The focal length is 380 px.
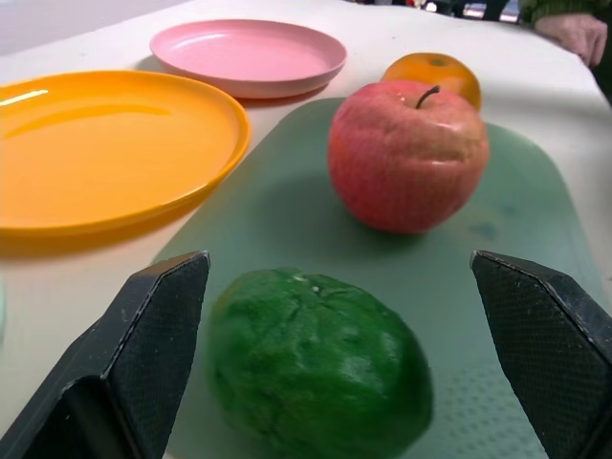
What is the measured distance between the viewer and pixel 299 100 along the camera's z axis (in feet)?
1.133

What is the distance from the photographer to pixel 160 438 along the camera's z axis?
69 millimetres

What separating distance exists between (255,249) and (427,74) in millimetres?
172

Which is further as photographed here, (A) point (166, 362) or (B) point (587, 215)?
(B) point (587, 215)

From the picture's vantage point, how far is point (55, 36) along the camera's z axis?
456mm

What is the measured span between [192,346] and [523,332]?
0.076m

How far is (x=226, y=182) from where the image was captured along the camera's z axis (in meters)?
0.240

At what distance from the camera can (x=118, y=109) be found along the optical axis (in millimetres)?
303

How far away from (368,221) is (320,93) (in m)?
0.214

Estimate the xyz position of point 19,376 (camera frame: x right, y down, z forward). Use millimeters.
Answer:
(-109, 55, 142)

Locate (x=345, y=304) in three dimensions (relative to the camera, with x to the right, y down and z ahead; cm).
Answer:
(1.1, 2.0, 10.4)

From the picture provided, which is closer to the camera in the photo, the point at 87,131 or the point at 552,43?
the point at 87,131

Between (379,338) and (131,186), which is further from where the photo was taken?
(131,186)

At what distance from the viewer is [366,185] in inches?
6.86

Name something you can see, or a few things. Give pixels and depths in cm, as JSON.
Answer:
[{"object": "orange", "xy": [431, 73], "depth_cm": 25.6}, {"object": "apple", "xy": [409, 154], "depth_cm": 16.5}, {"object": "yellow plate", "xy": [105, 143], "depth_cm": 26.8}]

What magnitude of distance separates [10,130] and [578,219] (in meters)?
0.388

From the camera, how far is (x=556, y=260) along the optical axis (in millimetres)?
204

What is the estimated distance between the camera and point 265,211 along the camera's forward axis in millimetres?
219
